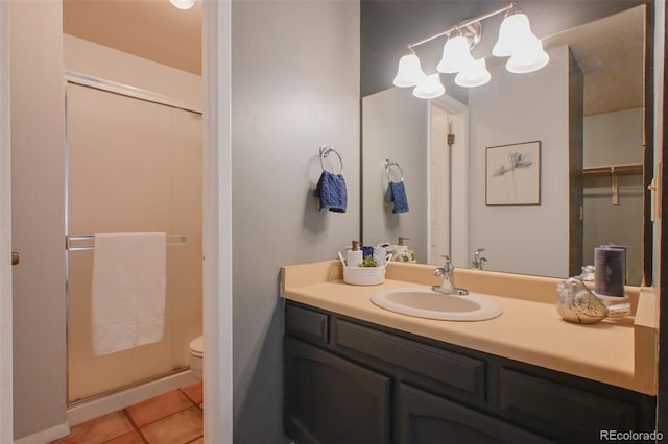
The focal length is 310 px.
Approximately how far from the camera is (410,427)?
990mm

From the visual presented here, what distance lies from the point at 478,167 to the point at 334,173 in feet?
2.29

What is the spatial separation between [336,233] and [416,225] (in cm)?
43

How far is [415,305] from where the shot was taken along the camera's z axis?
1373 millimetres

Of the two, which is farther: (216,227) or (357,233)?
(357,233)

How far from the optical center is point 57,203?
5.20 ft

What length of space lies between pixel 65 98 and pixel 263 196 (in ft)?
4.71

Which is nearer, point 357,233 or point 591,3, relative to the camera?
point 591,3

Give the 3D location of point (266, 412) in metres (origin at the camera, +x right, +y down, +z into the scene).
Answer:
(-0.30, 0.84, 1.37)

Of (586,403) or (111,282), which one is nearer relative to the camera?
(586,403)

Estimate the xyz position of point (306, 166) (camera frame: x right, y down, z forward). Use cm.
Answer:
(-13, -27, 151)

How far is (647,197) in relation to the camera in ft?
3.41

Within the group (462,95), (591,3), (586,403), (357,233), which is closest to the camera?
(586,403)

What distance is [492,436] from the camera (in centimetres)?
82

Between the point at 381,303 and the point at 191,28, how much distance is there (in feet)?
7.26

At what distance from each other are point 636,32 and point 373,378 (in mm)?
1485

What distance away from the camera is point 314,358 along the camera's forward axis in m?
1.29

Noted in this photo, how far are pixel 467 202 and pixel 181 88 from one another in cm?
255

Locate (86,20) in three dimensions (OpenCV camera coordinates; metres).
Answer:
(-1.60, -1.30, 2.01)

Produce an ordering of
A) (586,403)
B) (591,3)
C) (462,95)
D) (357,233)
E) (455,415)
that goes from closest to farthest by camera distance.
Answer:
(586,403), (455,415), (591,3), (462,95), (357,233)

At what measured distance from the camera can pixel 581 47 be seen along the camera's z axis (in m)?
1.16

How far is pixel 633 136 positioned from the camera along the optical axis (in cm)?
106

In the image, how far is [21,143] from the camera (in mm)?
1484
